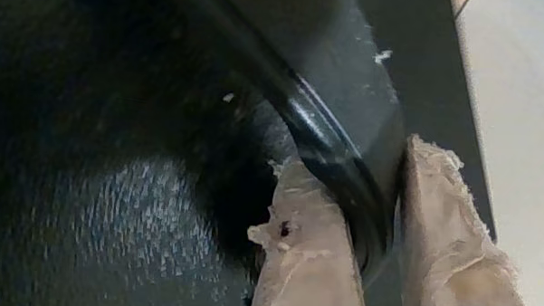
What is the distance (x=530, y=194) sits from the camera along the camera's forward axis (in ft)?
1.52

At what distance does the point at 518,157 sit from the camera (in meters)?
0.48

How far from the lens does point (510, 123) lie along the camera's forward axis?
0.49 m

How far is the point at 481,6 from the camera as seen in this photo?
0.52 metres

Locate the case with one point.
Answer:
(13, 181)
